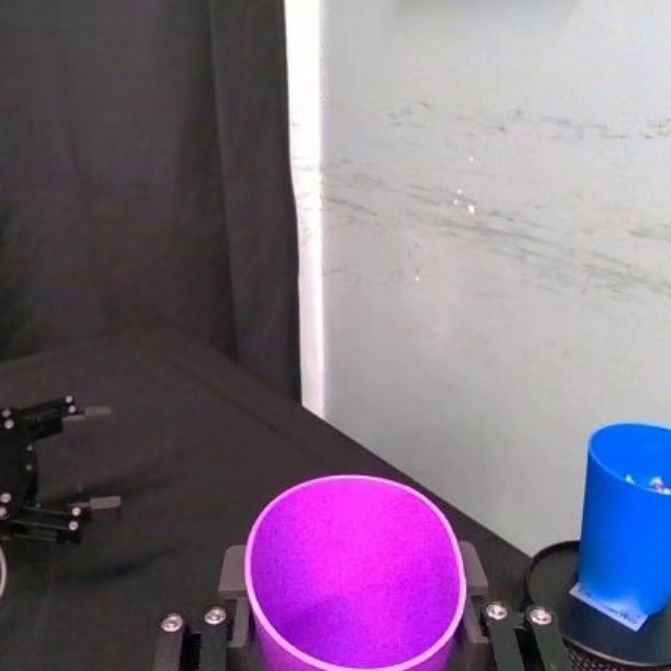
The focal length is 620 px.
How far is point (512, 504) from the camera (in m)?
0.850
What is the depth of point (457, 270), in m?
0.823
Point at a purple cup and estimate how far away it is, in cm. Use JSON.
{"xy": [356, 582], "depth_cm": 17.1}
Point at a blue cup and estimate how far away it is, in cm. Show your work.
Location: (632, 542)
Endpoints: (645, 613), (666, 428)
Size in the image = sqrt((666 - 645)^2 + (613 - 428)^2) = 186 px
True size ≈ 9.4 cm
Distance = focal length * true size / size in the image = 620 * 9.4 / 186 = 31.3 cm
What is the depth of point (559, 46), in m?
0.626
